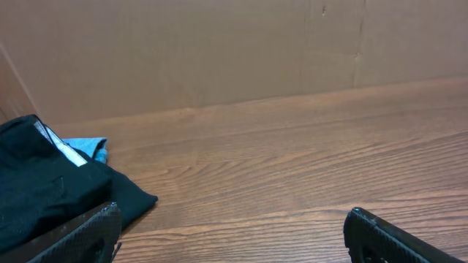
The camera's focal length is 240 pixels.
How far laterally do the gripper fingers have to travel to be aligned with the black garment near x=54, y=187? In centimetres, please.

20.8 cm to the left

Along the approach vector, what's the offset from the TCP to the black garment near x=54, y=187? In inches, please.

5.7 in

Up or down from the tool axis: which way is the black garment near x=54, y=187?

down

